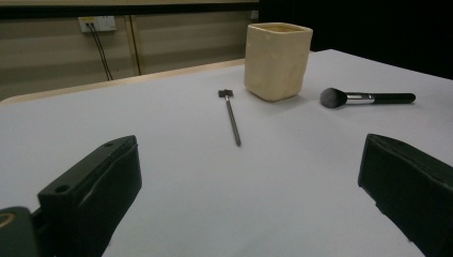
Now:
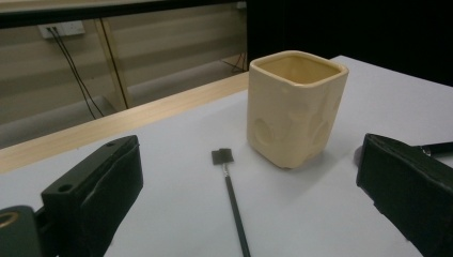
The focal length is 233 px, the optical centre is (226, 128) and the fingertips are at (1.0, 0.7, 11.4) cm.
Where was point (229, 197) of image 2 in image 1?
[228, 111]
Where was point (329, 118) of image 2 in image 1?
[298, 63]
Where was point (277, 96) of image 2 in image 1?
[263, 43]
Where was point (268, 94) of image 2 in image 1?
[258, 43]
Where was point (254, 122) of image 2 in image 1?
[249, 68]
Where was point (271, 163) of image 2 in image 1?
[260, 98]
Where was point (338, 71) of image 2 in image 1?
[304, 30]
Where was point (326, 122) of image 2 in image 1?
[296, 64]
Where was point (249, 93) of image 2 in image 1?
[246, 47]
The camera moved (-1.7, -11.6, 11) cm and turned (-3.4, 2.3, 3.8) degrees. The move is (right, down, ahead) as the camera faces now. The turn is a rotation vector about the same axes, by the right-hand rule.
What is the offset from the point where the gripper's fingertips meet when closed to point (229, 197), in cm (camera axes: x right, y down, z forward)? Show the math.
Same point in image 1: (228, 111)
Lens distortion: small
Without the rotation = (228, 111) rotated by (3.4, -2.3, -3.8) degrees = (217, 97)
Parallax in y = 97 - 197 = -100 px
Pixels from centre = 97 - 128 = -31 px
Depth = (focal length * move down - pixels from centre * move ahead) / parallax = (233 * (-11.6) - (-31) * 11) / (-100) = (-2702.8 - (-341)) / (-100) = -2361.8 / (-100) = 23.6 cm
Right of the camera = (x - centre x) * depth / focal length = (229 - 226) * 23.6 / 233 = 0.3 cm
Down from the camera = (y - centre y) * depth / focal length = (197 - 128) * 23.6 / 233 = 7.0 cm
Offset = (right, down, depth) - fingertips = (0.3, 7.0, 23.6) - (1.0, 0.7, 11.4) = (-0.7, 6.3, 12.2) cm
Between the fingers? no
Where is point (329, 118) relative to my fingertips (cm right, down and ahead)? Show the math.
Same point in image 1: (298, 63)
Lens distortion: small
Without the rotation = (298, 63) rotated by (3.4, -2.3, -3.8) degrees = (284, 44)
Parallax in y = 44 - 118 = -74 px
Pixels from centre = 44 - 128 = -84 px
Depth = (focal length * move down - pixels from centre * move ahead) / parallax = (233 * (-11.6) - (-84) * 11) / (-74) = (-2702.8 - (-924)) / (-74) = -1778.8 / (-74) = 24.0 cm
Right of the camera = (x - centre x) * depth / focal length = (329 - 226) * 24.0 / 233 = 10.6 cm
Down from the camera = (y - centre y) * depth / focal length = (118 - 128) * 24.0 / 233 = -1.0 cm
Offset = (right, down, depth) - fingertips = (10.6, -1.0, 24.0) - (1.0, 0.7, 11.4) = (9.6, -1.7, 12.6) cm
Between the fingers? no
